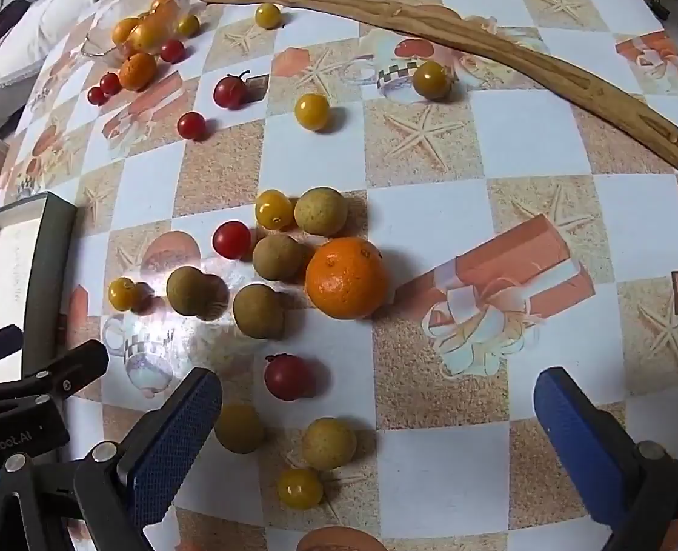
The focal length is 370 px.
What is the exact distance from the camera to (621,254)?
0.158 m

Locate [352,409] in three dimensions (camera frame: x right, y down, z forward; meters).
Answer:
(0.006, 0.067, 0.179)

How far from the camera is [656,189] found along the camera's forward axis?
6.19 inches

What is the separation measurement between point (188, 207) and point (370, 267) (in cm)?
14.0

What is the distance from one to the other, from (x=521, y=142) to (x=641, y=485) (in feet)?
0.616

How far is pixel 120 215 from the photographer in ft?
0.813

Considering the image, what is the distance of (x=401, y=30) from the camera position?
0.219 m

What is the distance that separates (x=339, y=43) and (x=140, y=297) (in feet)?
0.733

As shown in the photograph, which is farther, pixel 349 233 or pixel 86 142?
pixel 86 142

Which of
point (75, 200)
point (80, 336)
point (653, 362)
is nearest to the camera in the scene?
point (653, 362)

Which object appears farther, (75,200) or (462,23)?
(75,200)

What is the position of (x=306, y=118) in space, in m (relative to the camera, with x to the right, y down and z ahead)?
(-0.021, -0.092, 0.207)

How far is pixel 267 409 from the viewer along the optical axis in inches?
7.46

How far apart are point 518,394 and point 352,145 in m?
0.165

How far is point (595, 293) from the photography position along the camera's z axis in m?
0.159

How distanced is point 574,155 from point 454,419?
0.528ft

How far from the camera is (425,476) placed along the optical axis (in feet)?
0.533

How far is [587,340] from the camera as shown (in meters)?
0.155

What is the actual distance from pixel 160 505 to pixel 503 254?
178 mm

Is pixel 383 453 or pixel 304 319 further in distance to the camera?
pixel 304 319

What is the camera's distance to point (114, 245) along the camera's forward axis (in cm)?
24.3

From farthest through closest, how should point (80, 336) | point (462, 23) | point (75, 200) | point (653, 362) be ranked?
point (75, 200), point (80, 336), point (462, 23), point (653, 362)

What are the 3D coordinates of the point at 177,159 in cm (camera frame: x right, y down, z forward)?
(-11.8, -8.2, 24.3)
